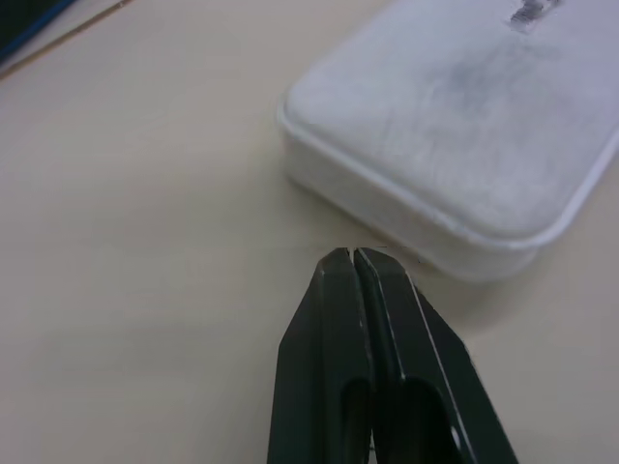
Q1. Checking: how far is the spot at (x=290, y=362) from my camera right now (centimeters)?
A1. 6.0

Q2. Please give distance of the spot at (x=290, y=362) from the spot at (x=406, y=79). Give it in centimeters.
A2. 8.5

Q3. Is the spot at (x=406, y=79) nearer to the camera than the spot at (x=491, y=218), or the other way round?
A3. spot at (x=491, y=218)

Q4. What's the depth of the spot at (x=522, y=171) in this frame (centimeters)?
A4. 9.3

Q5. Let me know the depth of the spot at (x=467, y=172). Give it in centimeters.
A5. 9.2

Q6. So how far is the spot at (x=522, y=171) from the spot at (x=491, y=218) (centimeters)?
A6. 1.7

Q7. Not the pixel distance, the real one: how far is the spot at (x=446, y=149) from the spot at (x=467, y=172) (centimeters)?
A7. 0.8

